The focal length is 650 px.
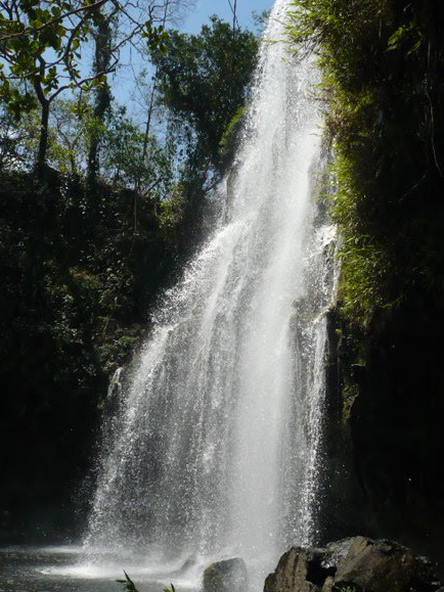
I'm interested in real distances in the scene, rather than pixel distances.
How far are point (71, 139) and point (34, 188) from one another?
30.5 feet

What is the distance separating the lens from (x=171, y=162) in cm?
2660

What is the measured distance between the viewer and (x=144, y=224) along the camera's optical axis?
921 inches

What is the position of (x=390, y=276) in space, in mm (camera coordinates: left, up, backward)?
(-2311, 266, -8966)

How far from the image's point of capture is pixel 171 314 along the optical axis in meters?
18.8

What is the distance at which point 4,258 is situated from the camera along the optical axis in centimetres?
1886

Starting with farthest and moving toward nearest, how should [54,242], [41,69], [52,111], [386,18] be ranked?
[52,111] → [54,242] → [386,18] → [41,69]

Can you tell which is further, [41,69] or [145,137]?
[145,137]

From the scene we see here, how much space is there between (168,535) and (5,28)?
10010mm

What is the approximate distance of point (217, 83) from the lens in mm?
26472

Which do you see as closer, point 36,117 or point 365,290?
point 365,290

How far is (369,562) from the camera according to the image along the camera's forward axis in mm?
6129

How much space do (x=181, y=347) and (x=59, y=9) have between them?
1032 cm

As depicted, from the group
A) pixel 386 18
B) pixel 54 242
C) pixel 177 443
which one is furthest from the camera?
pixel 54 242

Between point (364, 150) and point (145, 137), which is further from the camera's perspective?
point (145, 137)

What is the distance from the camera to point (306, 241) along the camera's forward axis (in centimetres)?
1446

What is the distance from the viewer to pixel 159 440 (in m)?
14.3

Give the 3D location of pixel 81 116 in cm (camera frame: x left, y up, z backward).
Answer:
(146, 187, -678)

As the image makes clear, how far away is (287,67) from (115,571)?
14526 mm

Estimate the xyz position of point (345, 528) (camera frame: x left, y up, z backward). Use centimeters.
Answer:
(-188, -355, -989)

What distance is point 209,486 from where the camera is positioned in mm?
12317

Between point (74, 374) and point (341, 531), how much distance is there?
895 centimetres

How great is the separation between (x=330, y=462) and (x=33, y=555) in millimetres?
6356
